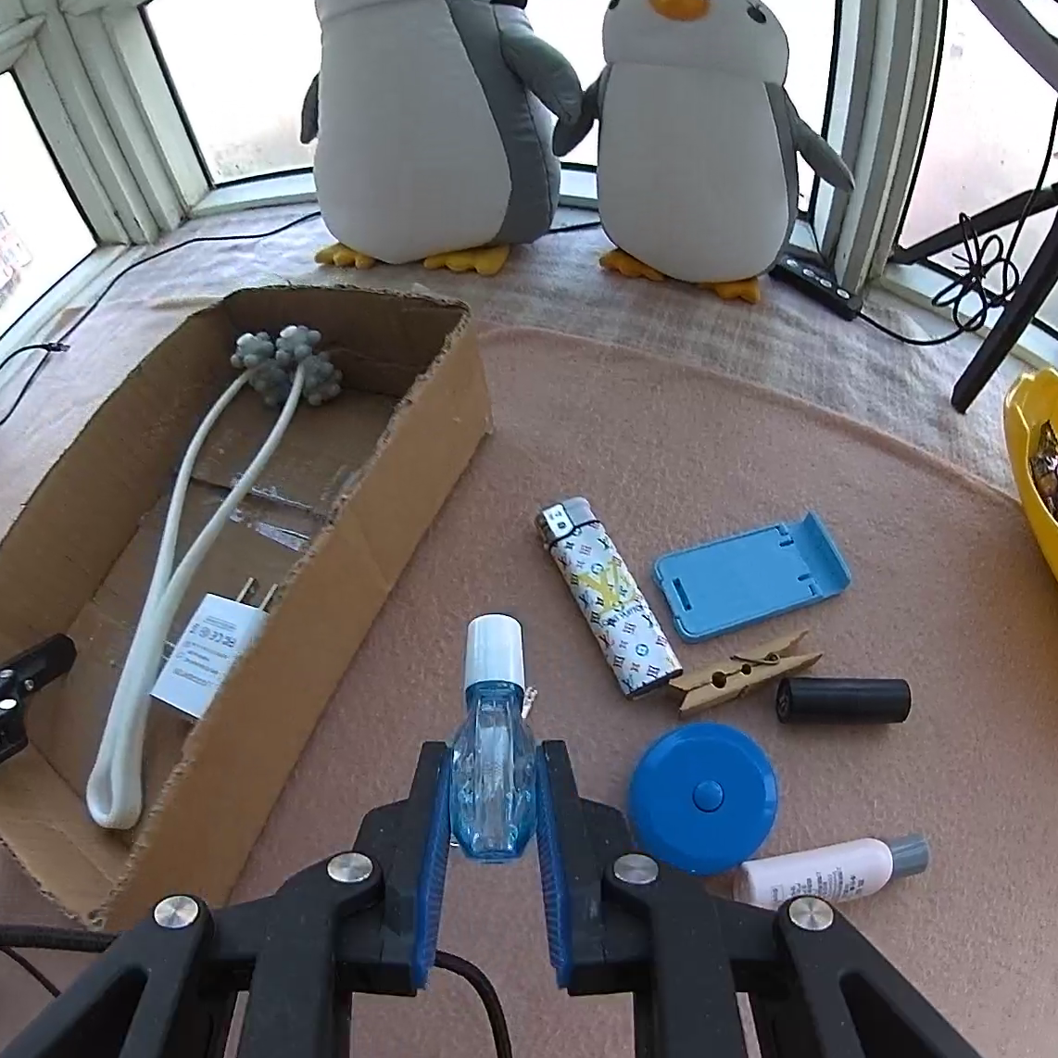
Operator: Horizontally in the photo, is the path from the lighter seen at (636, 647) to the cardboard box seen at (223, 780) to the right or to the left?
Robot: Left.
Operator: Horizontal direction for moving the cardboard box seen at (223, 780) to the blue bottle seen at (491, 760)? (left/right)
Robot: Right.
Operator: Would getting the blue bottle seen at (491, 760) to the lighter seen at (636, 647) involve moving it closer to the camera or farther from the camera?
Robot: Farther.
